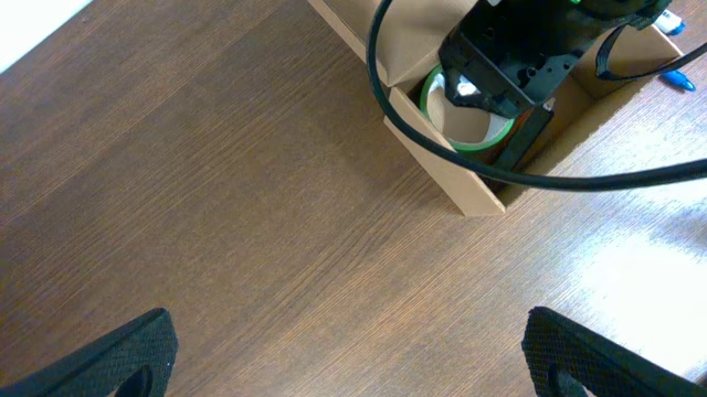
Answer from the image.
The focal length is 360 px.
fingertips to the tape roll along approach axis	30 centimetres
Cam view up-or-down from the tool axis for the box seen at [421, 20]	up
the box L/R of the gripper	right
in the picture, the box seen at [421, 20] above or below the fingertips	above
